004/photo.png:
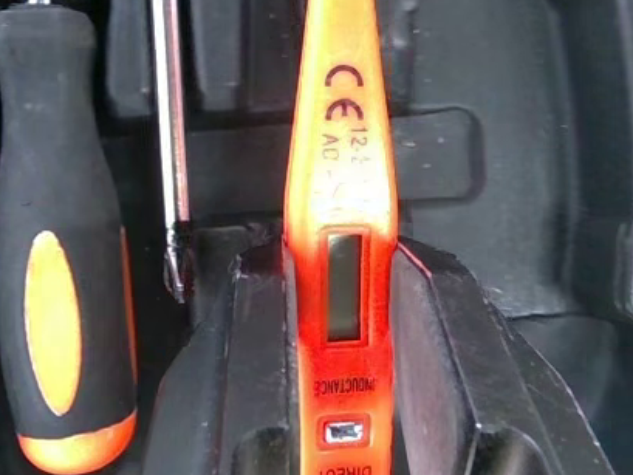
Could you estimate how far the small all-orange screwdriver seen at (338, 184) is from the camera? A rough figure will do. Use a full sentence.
From the lens, the small all-orange screwdriver seen at (338, 184) is about 12 cm away.
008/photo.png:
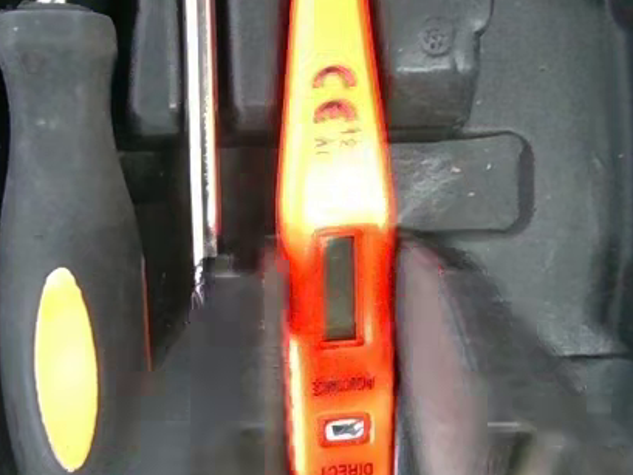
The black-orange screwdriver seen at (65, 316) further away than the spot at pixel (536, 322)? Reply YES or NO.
NO
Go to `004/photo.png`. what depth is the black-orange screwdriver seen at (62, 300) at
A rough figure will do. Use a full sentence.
From the lens, the black-orange screwdriver seen at (62, 300) is about 10 cm away.
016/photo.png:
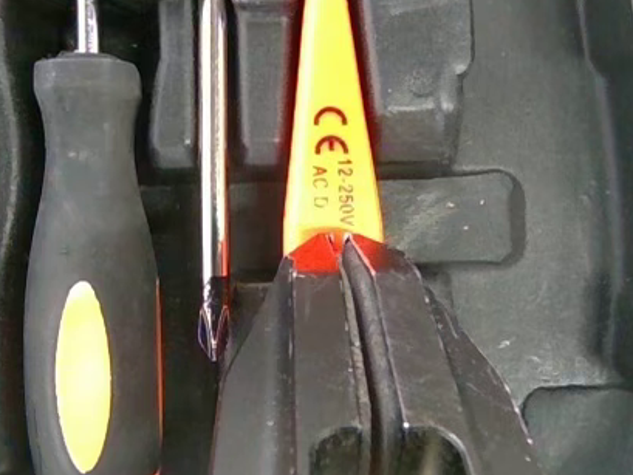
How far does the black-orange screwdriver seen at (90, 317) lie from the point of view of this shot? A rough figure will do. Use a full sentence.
The z-distance from the camera to the black-orange screwdriver seen at (90, 317) is 10 cm.
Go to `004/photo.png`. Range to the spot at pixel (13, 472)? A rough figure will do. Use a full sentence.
The camera sees the spot at pixel (13, 472) at a depth of 11 cm.
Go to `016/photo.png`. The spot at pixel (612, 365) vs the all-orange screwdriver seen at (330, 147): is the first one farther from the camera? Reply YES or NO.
YES
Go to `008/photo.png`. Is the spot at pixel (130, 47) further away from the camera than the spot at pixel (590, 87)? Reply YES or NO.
NO
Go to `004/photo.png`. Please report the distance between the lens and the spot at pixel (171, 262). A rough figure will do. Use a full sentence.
Measured from the camera, the spot at pixel (171, 262) is 10 cm away.
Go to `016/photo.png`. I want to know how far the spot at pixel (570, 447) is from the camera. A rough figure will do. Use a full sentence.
The depth of the spot at pixel (570, 447) is 12 cm.
